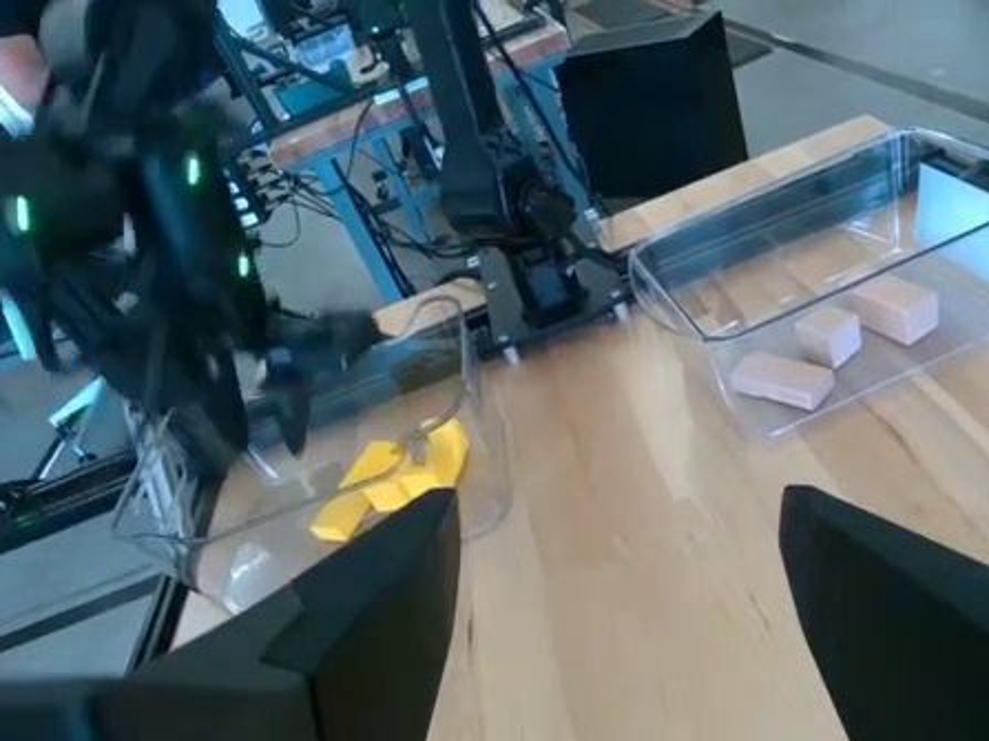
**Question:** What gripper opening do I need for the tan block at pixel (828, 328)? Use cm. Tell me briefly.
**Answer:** The width of the tan block at pixel (828, 328) is 4.2 centimetres.

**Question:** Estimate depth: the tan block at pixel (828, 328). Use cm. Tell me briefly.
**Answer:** Along the camera's viewing axis, the tan block at pixel (828, 328) is 48.2 centimetres out.

